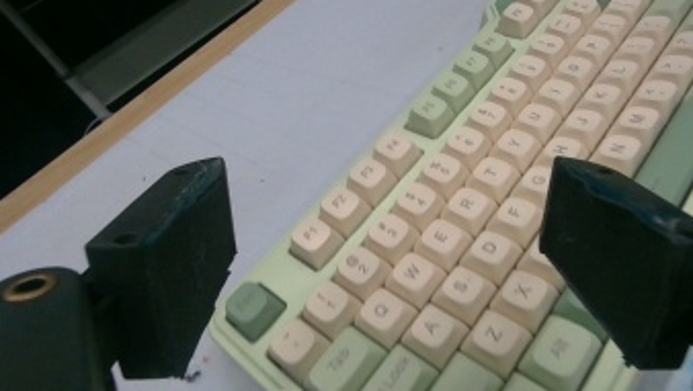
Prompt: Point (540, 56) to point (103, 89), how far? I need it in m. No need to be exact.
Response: approximately 1.60 m

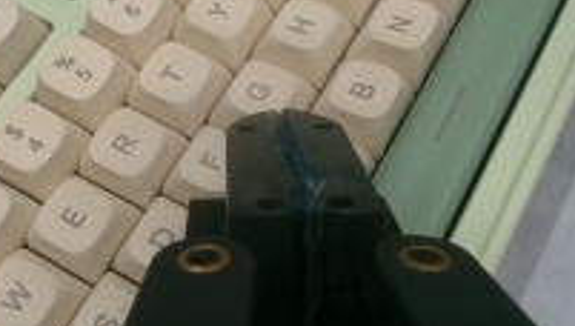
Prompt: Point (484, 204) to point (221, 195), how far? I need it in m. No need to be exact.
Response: approximately 0.05 m

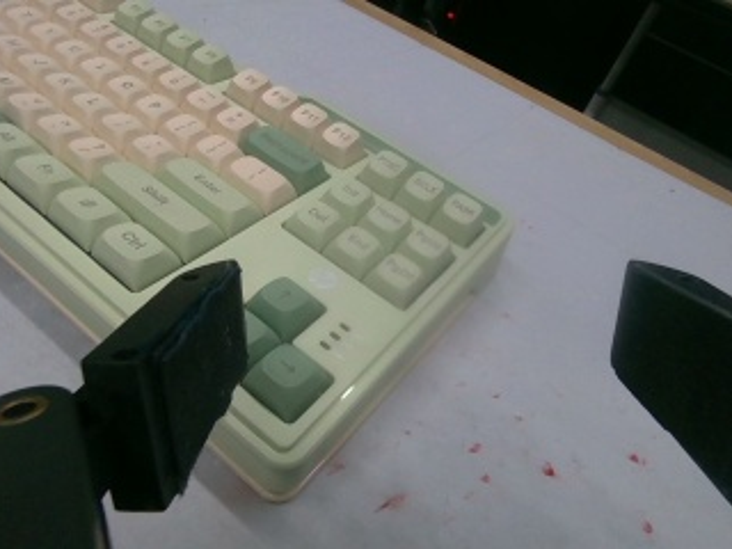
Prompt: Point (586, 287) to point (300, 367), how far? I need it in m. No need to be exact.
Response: approximately 0.18 m

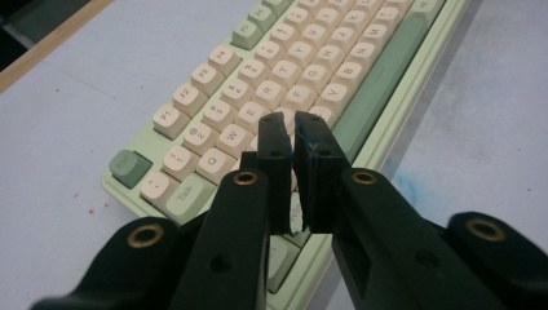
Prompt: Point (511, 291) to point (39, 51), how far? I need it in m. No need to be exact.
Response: approximately 0.52 m

